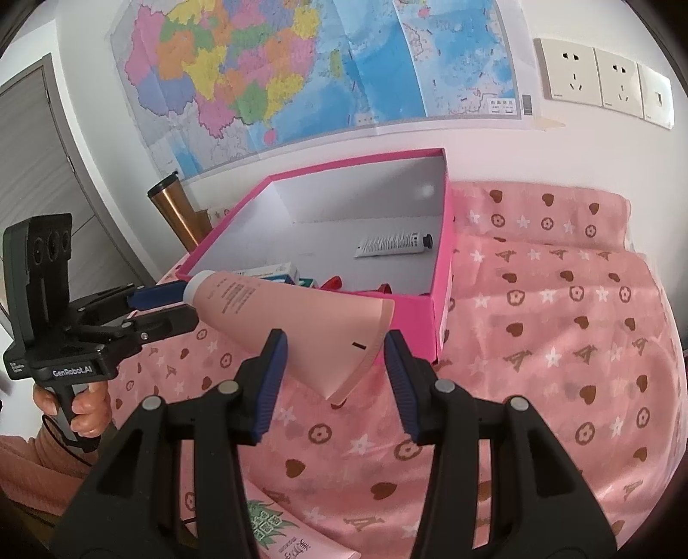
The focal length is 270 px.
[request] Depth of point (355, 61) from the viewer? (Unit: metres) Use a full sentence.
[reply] The camera's distance to point (355, 61) comes out to 0.275 metres.
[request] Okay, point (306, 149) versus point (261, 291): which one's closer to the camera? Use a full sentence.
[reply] Depth-wise, of point (306, 149) and point (261, 291), the nearer is point (261, 291).
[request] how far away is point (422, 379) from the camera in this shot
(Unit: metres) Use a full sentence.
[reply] From where the picture was taken, point (422, 379) is about 0.080 metres away.
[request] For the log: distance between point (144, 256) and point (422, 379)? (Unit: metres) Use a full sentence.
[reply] As the crow flies, point (144, 256) to point (422, 379) is 1.606 metres.
